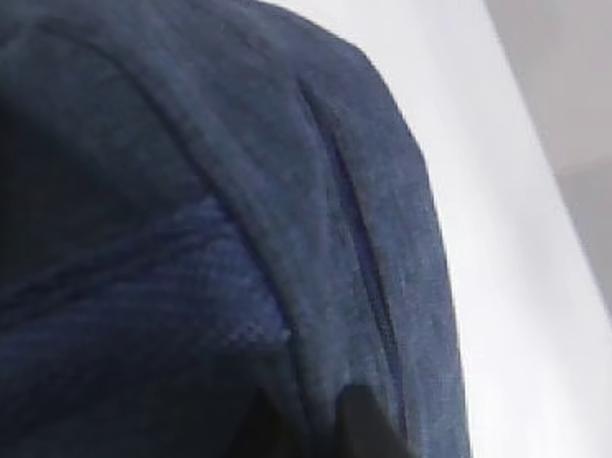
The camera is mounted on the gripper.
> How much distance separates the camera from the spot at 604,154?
74 cm from the camera.
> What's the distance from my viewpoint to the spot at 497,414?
Close to 61 cm.
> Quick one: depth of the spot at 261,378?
Around 10 cm.
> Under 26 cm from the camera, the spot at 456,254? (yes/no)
no
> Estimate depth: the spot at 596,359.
Looks like 74 cm.
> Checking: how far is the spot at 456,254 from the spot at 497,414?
I get 12 cm.
